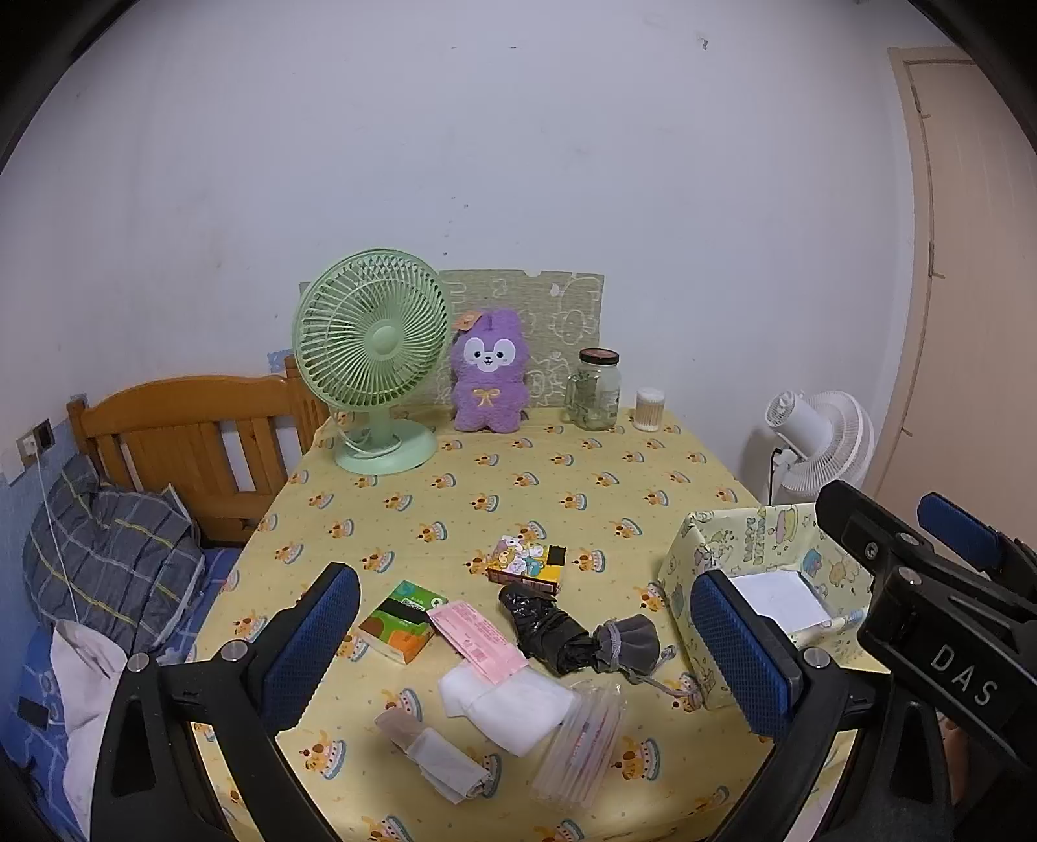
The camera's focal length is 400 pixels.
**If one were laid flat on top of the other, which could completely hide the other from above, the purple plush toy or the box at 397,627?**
the purple plush toy

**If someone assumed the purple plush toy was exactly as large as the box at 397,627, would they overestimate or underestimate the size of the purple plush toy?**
underestimate

